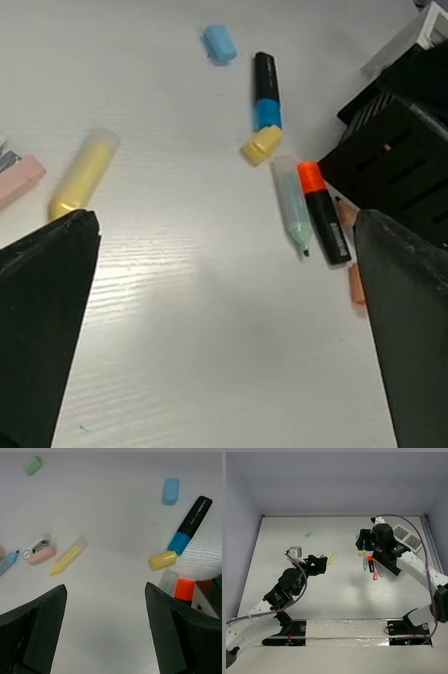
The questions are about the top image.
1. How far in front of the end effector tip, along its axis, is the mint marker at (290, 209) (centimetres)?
Roughly 19.4 cm
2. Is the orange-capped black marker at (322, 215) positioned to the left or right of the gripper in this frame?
Right
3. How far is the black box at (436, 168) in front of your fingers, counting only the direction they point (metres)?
Roughly 0.219 m
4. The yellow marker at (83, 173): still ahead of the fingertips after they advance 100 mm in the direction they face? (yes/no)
Yes
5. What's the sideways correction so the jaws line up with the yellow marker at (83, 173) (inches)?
4.6 in left
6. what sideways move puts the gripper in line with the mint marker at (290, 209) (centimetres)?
4.9 cm right
